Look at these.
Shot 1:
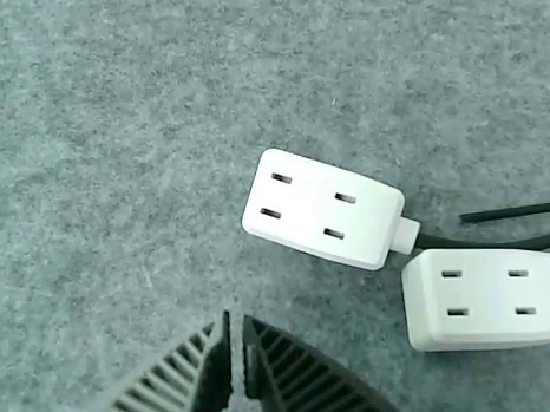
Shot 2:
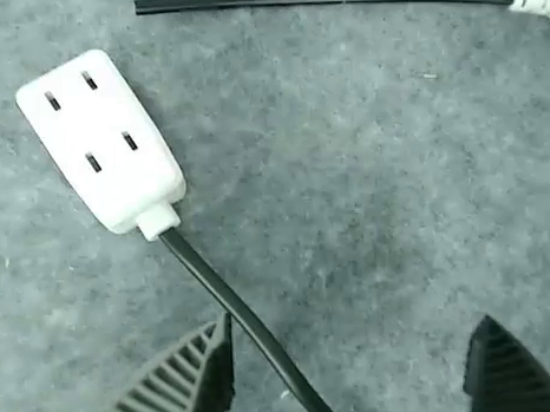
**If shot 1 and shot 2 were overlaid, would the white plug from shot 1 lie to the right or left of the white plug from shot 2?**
right

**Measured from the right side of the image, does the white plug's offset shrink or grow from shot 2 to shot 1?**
shrink

